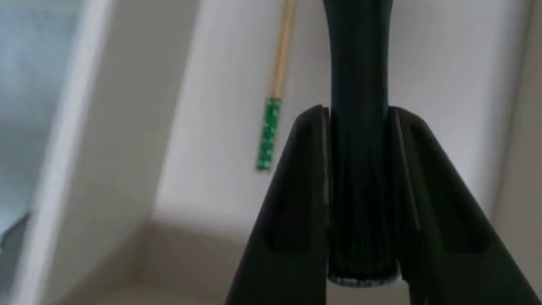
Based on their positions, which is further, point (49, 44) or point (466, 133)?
point (49, 44)

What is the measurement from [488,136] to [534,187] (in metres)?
0.089

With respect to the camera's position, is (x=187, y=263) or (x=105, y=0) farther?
(x=187, y=263)

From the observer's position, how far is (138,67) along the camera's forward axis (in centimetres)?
37.1

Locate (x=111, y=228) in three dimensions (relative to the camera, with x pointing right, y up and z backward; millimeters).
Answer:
(-132, -63, -384)

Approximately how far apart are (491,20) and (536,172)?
167 millimetres

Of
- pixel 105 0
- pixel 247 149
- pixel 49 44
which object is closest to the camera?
pixel 105 0

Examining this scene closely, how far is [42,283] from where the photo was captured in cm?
32.2

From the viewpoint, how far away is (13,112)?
96.8 cm

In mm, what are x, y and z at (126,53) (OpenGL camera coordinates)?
(-111, 78, -350)

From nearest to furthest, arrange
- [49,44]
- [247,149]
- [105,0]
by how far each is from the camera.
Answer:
[105,0]
[247,149]
[49,44]

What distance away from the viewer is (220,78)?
17.32 inches

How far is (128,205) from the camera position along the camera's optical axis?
40.3cm

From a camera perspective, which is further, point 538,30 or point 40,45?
point 40,45

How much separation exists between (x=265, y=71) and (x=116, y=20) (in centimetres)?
15.0

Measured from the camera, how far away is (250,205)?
429 mm

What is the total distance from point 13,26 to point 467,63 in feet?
3.131

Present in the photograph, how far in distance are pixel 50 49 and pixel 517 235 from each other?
953 millimetres

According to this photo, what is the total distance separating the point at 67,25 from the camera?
0.951 metres

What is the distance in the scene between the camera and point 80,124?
319 mm

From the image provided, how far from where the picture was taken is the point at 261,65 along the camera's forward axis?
433mm

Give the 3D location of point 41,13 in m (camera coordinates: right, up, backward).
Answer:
(-0.483, 0.297, -0.968)
